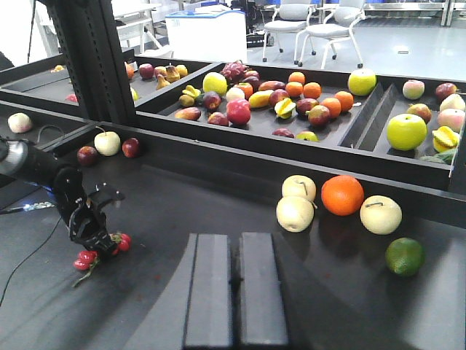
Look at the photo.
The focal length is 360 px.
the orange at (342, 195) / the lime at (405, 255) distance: 18.6 cm.
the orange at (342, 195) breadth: 9.1 cm.
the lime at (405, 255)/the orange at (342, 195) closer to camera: The lime.
